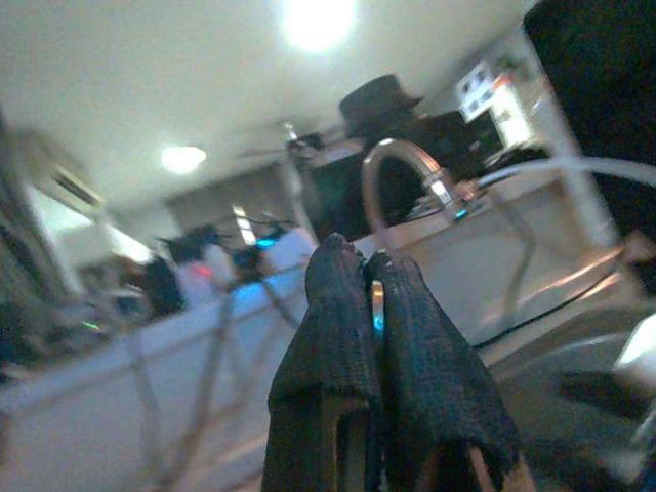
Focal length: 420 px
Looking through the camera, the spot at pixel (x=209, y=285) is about 0.57 metres away.
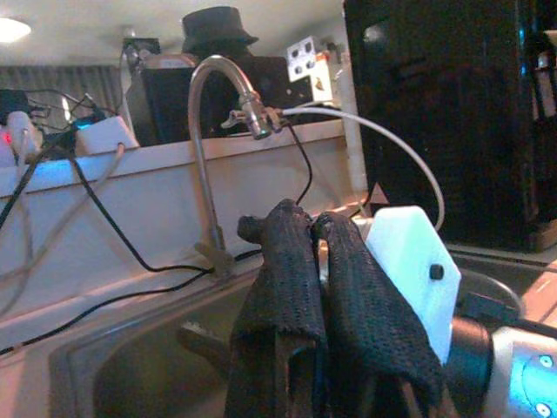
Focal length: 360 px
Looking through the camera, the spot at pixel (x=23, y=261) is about 0.45 metres away.
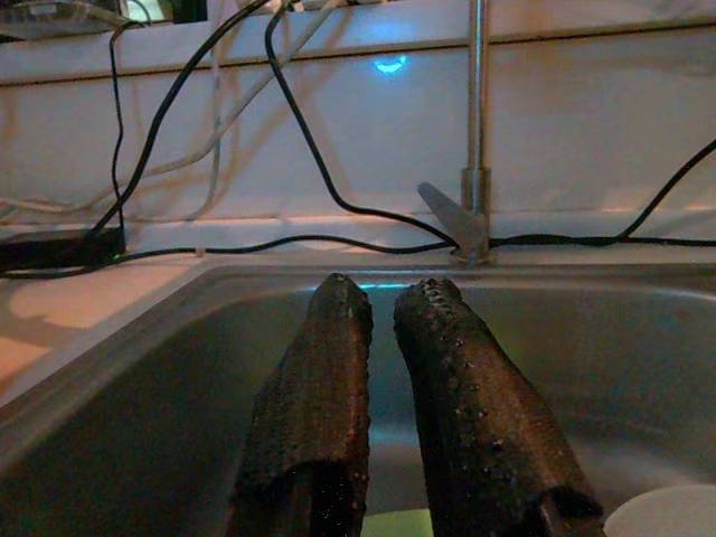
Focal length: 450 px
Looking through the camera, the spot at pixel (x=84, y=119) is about 0.48 metres away.
